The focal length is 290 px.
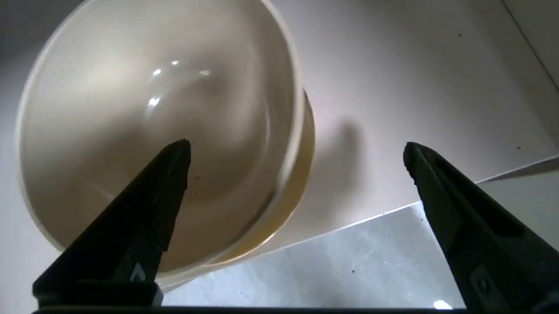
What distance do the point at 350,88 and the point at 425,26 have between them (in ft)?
0.211

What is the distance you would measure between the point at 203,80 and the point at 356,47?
10.8cm

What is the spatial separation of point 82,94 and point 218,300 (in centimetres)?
57.4

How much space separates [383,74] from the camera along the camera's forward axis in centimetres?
19.4

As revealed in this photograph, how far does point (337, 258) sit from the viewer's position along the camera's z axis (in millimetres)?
565

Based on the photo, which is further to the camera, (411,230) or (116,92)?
(411,230)

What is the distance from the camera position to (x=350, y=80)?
0.649ft

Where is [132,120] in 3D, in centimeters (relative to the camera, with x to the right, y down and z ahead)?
(-8.7, -2.2, 17.2)

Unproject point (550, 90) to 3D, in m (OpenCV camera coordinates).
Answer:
(0.165, -0.040, 0.171)

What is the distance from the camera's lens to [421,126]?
0.186m

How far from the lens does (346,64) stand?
199 millimetres

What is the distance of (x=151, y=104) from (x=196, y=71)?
3.6 centimetres

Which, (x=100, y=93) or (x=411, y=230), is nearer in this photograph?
(x=100, y=93)

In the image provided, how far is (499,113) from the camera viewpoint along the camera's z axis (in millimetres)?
177

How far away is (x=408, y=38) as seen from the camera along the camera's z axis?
0.631 feet

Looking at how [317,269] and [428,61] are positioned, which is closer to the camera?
[428,61]

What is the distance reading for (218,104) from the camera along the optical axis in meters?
0.173

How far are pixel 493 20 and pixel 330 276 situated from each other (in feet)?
1.644

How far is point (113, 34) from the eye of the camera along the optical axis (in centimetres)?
14.7

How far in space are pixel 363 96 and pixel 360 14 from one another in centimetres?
6.1

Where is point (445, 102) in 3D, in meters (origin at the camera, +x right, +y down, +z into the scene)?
(0.110, -0.035, 0.184)
